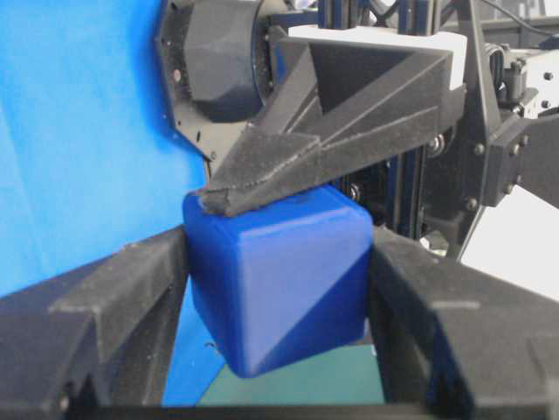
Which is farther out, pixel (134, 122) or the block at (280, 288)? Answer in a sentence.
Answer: Pixel (134, 122) sits farther back.
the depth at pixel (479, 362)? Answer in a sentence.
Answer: It's about 3.1 in away.
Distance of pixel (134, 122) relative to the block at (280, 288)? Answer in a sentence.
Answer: My estimate is 15.8 in.
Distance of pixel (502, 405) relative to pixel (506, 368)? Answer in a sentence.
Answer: The distance is about 0.2 in.
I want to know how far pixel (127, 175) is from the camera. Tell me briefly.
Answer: Maybe 19.6 in.
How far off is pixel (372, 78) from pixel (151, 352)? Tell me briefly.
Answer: Around 4.3 in, point to point.
